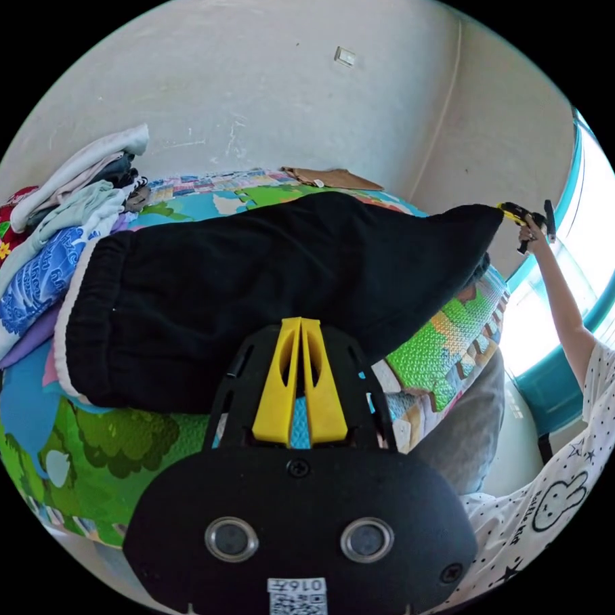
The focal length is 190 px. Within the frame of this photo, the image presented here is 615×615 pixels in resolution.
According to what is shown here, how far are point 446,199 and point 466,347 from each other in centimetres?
168.3

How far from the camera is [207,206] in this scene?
1.394ft

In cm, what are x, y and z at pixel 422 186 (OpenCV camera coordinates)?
(103.5, -109.6, 134.5)

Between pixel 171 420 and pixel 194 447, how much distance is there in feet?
0.109

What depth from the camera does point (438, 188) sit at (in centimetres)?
123.8

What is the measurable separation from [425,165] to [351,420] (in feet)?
6.634

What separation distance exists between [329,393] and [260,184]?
753mm

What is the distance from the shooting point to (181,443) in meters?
0.116

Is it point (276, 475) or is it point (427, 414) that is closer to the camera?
point (276, 475)

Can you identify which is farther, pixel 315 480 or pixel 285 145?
pixel 285 145

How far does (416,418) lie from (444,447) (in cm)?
23.8

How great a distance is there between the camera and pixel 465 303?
30.6 centimetres

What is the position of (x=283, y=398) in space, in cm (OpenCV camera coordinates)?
(-1.0, 3.6, 7.1)

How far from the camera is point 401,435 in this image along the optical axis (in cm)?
14.8

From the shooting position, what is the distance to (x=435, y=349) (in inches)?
8.63

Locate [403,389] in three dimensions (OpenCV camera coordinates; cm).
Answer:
(10.4, 8.8, 17.9)

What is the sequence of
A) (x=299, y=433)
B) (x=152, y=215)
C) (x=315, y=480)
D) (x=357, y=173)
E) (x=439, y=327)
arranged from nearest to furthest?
(x=315, y=480) → (x=299, y=433) → (x=439, y=327) → (x=152, y=215) → (x=357, y=173)

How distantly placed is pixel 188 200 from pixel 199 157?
39.6cm

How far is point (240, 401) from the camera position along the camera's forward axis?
0.223 ft

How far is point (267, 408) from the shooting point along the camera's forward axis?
0.066 m

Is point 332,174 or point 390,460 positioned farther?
point 332,174

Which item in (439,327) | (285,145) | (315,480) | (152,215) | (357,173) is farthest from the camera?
(357,173)

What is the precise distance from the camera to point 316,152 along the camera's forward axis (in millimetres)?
852
